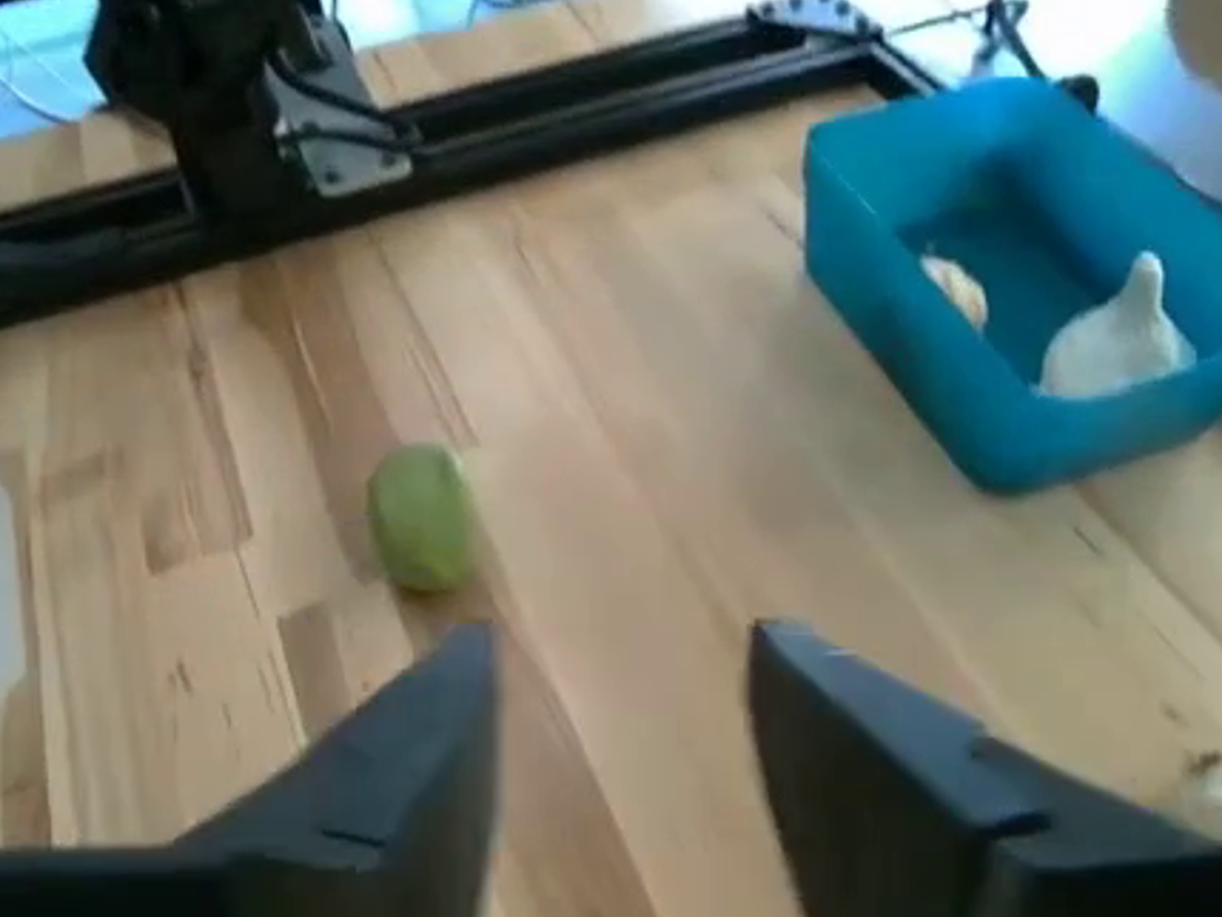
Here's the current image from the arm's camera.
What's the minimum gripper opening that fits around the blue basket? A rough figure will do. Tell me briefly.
Something like 14 centimetres.
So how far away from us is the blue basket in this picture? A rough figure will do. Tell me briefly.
It's about 43 centimetres away.
